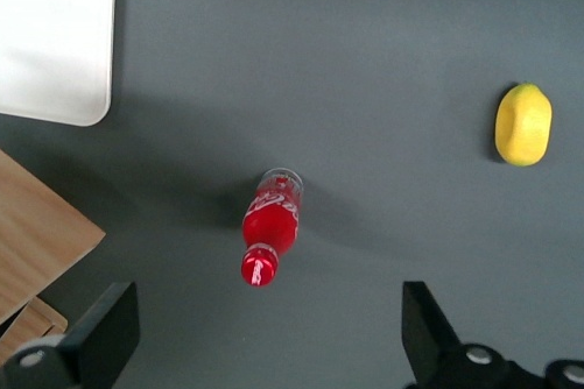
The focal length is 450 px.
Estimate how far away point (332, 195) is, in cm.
53.1
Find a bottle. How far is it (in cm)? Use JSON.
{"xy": [267, 241], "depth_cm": 38.0}
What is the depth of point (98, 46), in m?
0.508
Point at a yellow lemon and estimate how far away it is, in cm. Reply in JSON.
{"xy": [522, 125], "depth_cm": 44.9}
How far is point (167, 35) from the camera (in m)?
0.501
